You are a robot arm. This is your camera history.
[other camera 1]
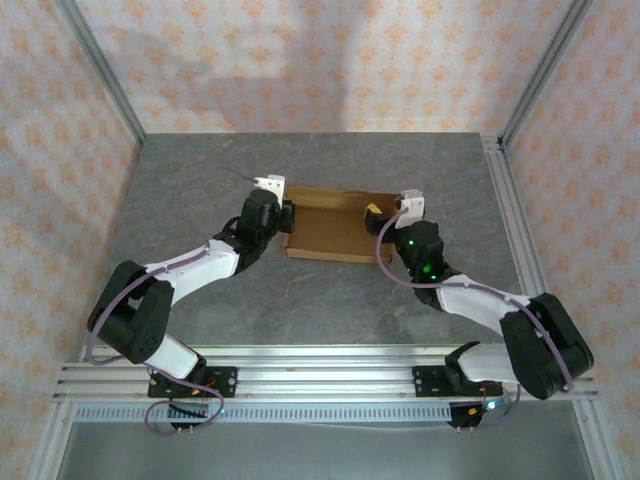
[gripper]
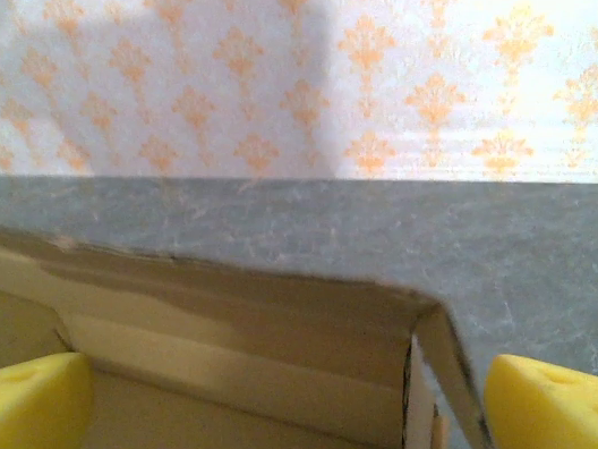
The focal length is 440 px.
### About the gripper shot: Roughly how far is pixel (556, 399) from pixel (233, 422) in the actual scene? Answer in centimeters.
roughly 25.1 centimetres

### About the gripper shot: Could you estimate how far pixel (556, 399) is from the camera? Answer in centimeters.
roughly 7.4 centimetres

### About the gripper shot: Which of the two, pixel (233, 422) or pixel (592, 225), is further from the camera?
pixel (592, 225)

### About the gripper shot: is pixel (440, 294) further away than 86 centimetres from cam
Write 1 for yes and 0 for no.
0

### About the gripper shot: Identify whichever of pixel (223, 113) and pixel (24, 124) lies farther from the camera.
pixel (24, 124)

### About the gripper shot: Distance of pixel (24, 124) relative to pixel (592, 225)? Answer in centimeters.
roughly 72.0 centimetres

